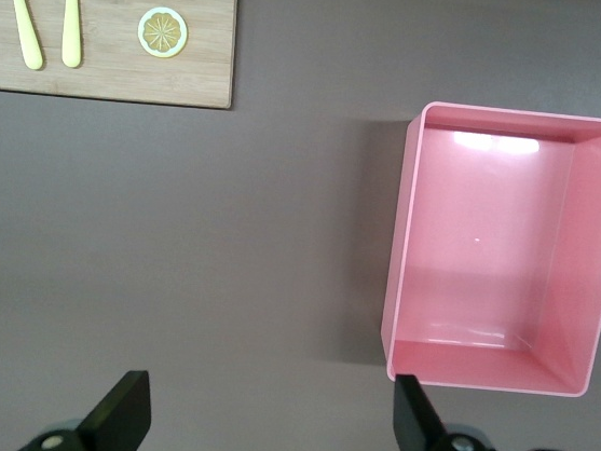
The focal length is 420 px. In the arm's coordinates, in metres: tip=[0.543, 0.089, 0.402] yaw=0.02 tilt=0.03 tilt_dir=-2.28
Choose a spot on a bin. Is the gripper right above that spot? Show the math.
Bin: pixel (404, 250)
Spot straight below the gripper: (298, 234)
Gap right in the picture: about 0.120 m
Gap up in the picture: about -0.005 m
Picture right, in the arm's axes = (cos(yaw), sin(yaw)) = (cos(0.02), sin(0.02)) = (1.000, 0.020)
Picture up, in the arm's axes = (-sin(yaw), cos(yaw)) = (-0.020, 1.000)
Move = gap right * picture right + gap up * picture up = 0.120 * (1.000, 0.020) + (-0.005) * (-0.020, 1.000) = (0.120, -0.003) m
New position = tip + move = (0.543, 0.089) + (0.120, -0.003) = (0.663, 0.086) m
Distance to move = sqrt(0.120^2 + (-0.003)^2) = 0.120 m
Lined up (within 0.02 m)? 0.120 >= 0.02, so no
